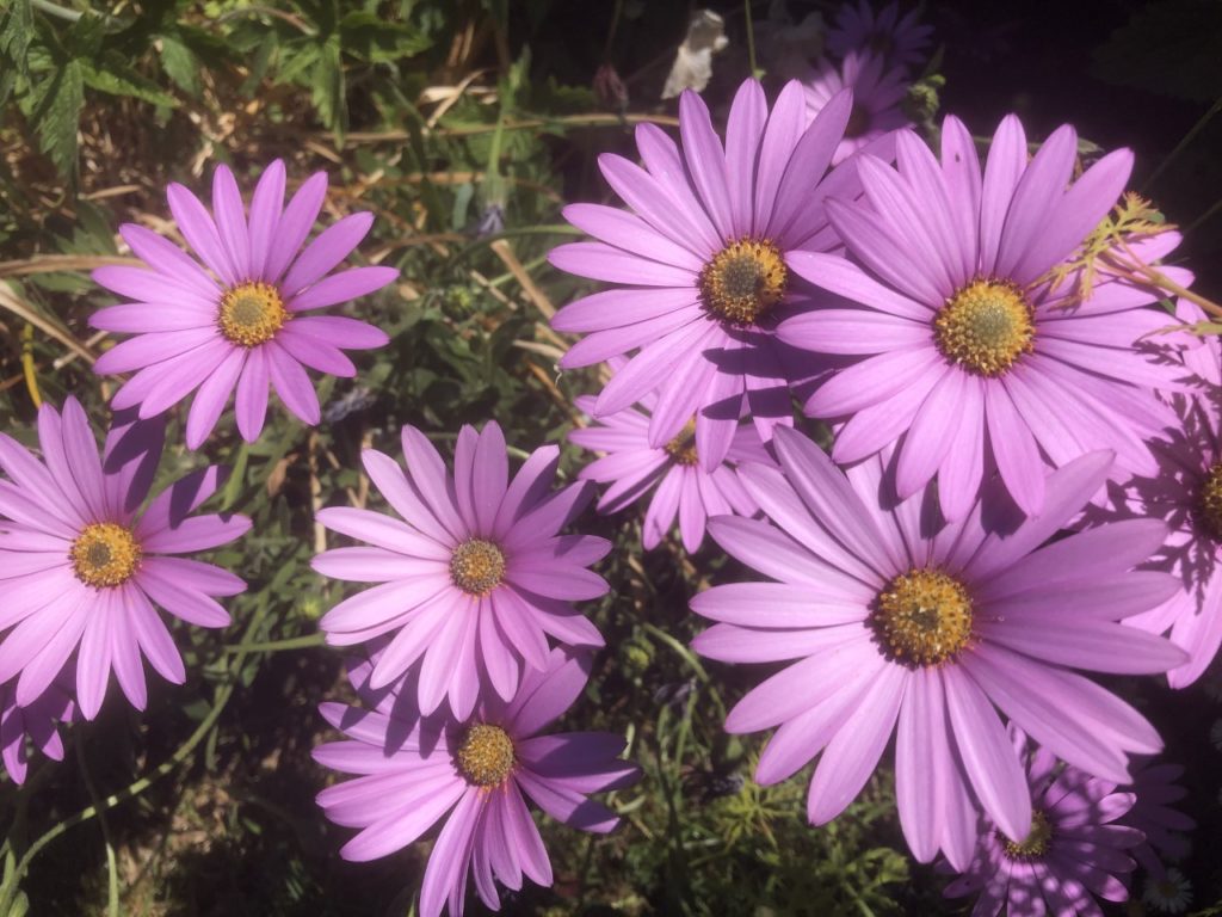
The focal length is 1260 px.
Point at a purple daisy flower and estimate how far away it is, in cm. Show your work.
Pixel: (930, 639)
Edge pixels: (699, 595), (1176, 664)
Size in pixels = √((1176 - 699)² + (664 - 595)²) = 482 px
Actual size ≈ 6.5 cm
Depth = focal length × actual size / size in pixels = 1260 × 6.5 / 482 = 17.0 cm
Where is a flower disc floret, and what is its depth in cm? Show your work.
Pixel: (985, 326)
Edge pixels: (938, 349), (1030, 306)
Size in pixels = √((1030 - 938)² + (349 - 306)²) = 102 px
Actual size ≈ 1.4 cm
Depth = focal length × actual size / size in pixels = 1260 × 1.4 / 102 = 17.3 cm
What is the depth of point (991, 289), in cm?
17.2
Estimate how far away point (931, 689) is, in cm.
17.6
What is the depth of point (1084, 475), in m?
0.155
